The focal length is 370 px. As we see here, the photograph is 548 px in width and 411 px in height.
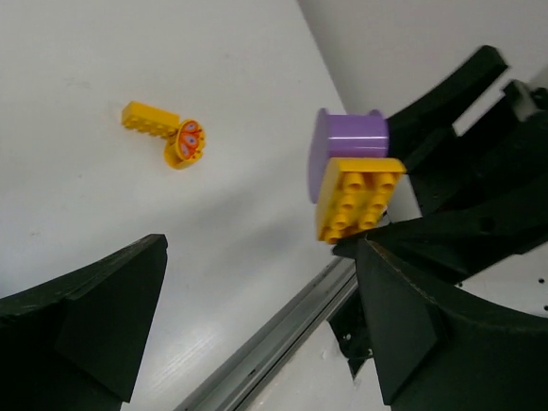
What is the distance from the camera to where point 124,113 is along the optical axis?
45.0cm

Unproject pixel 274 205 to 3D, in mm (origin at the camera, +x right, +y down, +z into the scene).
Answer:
(2, 1, 606)

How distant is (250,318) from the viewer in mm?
517

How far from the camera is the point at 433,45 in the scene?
2.365ft

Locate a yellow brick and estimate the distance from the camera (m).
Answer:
(150,118), 0.449 m

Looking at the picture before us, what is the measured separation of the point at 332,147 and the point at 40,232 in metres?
0.321

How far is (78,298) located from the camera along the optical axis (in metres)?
0.085

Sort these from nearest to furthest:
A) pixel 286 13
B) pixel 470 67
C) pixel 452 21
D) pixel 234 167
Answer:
1. pixel 470 67
2. pixel 234 167
3. pixel 452 21
4. pixel 286 13

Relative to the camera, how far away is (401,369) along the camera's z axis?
9.4 cm

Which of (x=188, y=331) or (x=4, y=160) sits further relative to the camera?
(x=188, y=331)

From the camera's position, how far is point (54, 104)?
0.405 m

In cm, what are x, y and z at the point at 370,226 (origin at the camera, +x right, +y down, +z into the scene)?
(5.3, 1.2, 20.5)

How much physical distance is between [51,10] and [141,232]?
0.921 feet

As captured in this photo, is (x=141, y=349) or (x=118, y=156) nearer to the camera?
(x=141, y=349)

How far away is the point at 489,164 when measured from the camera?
0.696 feet

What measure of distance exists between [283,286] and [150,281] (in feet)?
1.498

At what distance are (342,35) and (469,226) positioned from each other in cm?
75.4

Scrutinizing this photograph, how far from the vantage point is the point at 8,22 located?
393 mm
